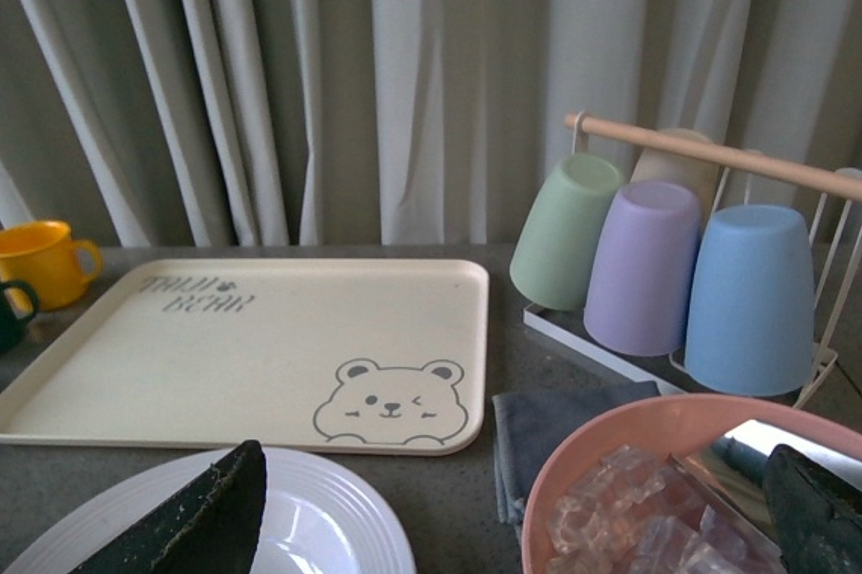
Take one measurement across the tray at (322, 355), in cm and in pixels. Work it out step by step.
Real size ≈ 38.3 cm
Edge pixels: (43, 353), (485, 357)
Size in the image = √((485 - 43)² + (357 - 353)²) = 442 px
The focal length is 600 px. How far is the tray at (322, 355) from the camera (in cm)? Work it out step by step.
Distance from the camera = focal length · real size / size in the image = 600 · 38.3 / 442 = 52.0 cm
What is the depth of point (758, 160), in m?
0.401
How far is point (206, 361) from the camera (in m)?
0.516
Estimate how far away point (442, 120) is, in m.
0.591
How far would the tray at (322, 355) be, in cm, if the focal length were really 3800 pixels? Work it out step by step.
Distance from the camera = focal length · real size / size in the image = 3800 · 38.3 / 442 = 329.3 cm
